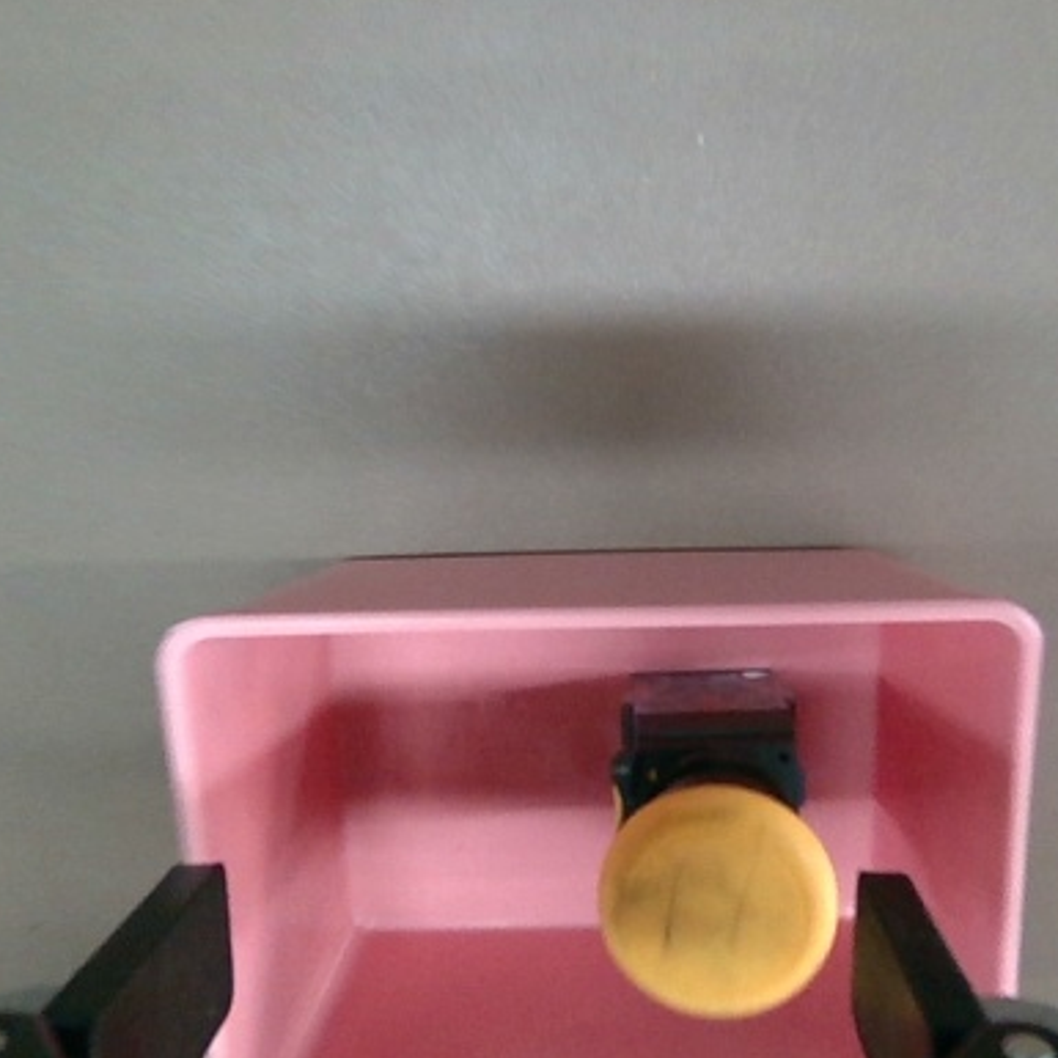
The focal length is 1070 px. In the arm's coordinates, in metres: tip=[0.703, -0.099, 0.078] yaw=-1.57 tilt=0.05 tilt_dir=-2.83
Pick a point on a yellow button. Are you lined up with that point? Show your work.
Yellow button: at (721, 899)
Going straight down, the gripper lands at: (567, 705)
Error right in the image ≈ 0.027 m
Error up in the image ≈ -0.004 m
Image right, in the arm's axes = (cos(yaw), sin(yaw)) = (cos(-1.57), sin(-1.57)) = (0.001, -1.000)
Image up, in the arm's axes = (-sin(yaw), cos(yaw)) = (1.000, 0.001)
Move = error right * image right + error up * image up = 0.027 * (0.001, -1.000) + (-0.004) * (1.000, 0.001) = (-0.004, -0.027) m
New position = tip + move = (0.703, -0.099) + (-0.004, -0.027) = (0.699, -0.126) m
Length of the move = sqrt((-0.004)^2 + (-0.027)^2) = 0.027 m
Lined up (within 0.02 m)? 0.027 >= 0.02, so no
